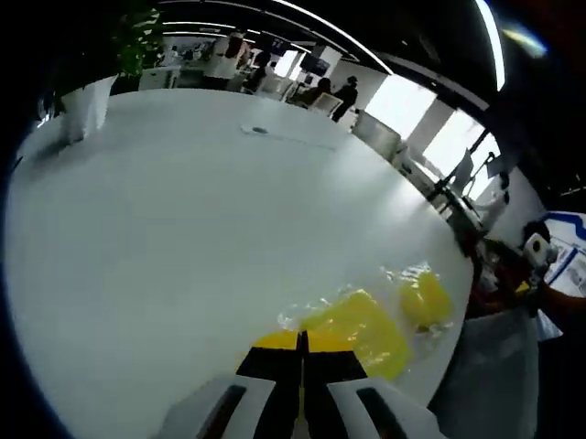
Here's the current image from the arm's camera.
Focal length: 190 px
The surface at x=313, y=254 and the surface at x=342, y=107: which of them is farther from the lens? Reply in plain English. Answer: Out of the surface at x=313, y=254 and the surface at x=342, y=107, the one further from the camera is the surface at x=342, y=107.
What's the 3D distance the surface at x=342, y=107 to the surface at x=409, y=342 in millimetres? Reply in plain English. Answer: The surface at x=409, y=342 lies at a distance from the surface at x=342, y=107 of about 3613 millimetres.
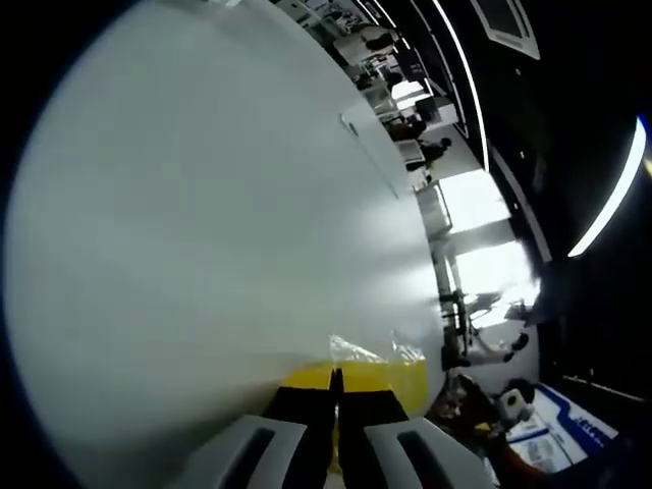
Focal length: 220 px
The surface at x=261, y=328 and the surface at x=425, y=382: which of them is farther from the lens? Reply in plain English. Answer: Out of the surface at x=261, y=328 and the surface at x=425, y=382, the one further from the camera is the surface at x=425, y=382.
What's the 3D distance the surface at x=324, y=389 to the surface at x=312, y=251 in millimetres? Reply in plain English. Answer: The surface at x=312, y=251 lies at a distance from the surface at x=324, y=389 of about 120 millimetres.
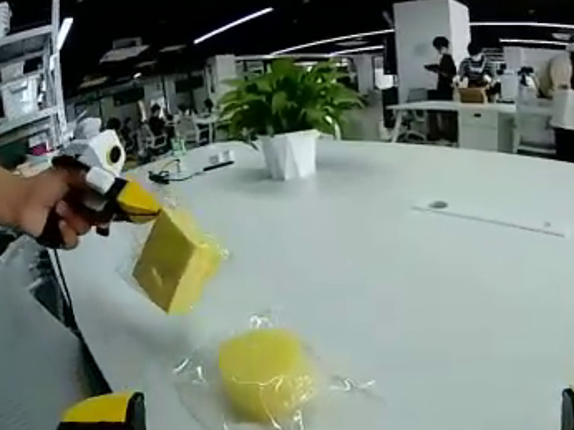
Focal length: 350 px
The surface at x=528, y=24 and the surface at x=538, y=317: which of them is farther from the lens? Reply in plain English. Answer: Out of the surface at x=528, y=24 and the surface at x=538, y=317, the one further from the camera is the surface at x=528, y=24.
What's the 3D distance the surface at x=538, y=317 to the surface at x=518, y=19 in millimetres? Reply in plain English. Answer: The surface at x=518, y=19 lies at a distance from the surface at x=538, y=317 of about 6743 millimetres.
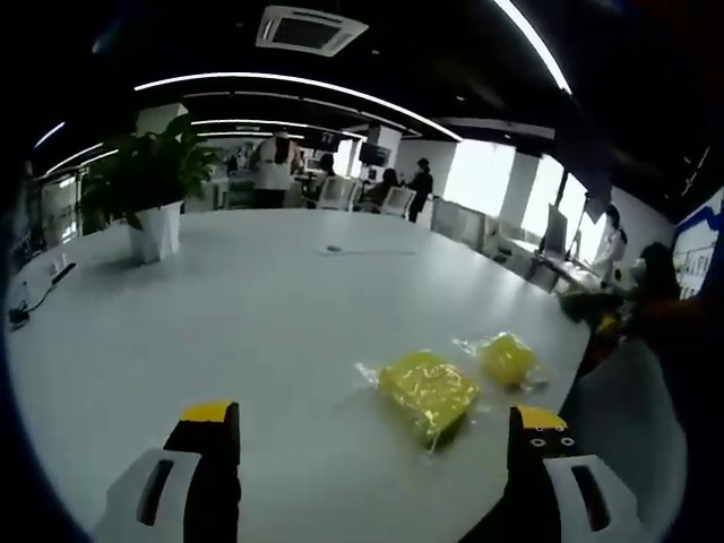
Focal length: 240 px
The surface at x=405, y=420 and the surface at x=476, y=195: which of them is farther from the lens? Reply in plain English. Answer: Out of the surface at x=405, y=420 and the surface at x=476, y=195, the one further from the camera is the surface at x=476, y=195.
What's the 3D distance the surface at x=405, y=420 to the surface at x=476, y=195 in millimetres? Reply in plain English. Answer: The surface at x=476, y=195 lies at a distance from the surface at x=405, y=420 of about 5467 millimetres.
